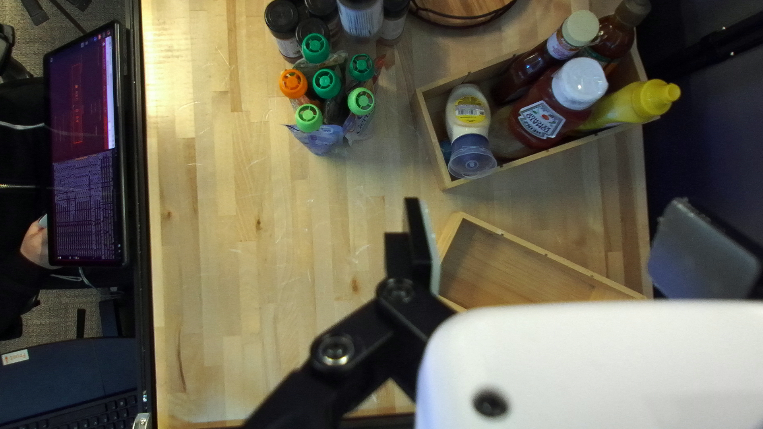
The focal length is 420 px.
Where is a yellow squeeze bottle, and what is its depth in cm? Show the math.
Pixel: (634, 105)
Edges: (624, 87), (629, 122)
Span in pixels = √((629 - 624)² + (122 - 87)²) = 35 px
Real span ≈ 4.2 cm
Depth = focal length · real span / span in pixels = 420 · 4.2 / 35 = 50.4 cm
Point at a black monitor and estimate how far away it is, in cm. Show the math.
Pixel: (83, 64)
Edges: (82, 38), (87, 265)
Span in pixels = √((87 - 82)² + (265 - 38)²) = 227 px
Real span ≈ 35.4 cm
Depth = focal length · real span / span in pixels = 420 · 35.4 / 227 = 65.5 cm
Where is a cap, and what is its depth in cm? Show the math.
Pixel: (578, 82)
Edges: (563, 64), (595, 101)
Span in pixels = √((595 - 563)² + (101 - 64)²) = 49 px
Real span ≈ 5.2 cm
Depth = focal length · real span / span in pixels = 420 · 5.2 / 49 = 44.6 cm
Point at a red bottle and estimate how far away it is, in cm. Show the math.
Pixel: (549, 112)
Edges: (532, 87), (574, 128)
Span in pixels = √((574 - 532)² + (128 - 87)²) = 59 px
Real span ≈ 7.1 cm
Depth = focal length · real span / span in pixels = 420 · 7.1 / 59 = 50.5 cm
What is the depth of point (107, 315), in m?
1.306
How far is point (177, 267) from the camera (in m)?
0.626
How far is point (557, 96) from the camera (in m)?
0.465
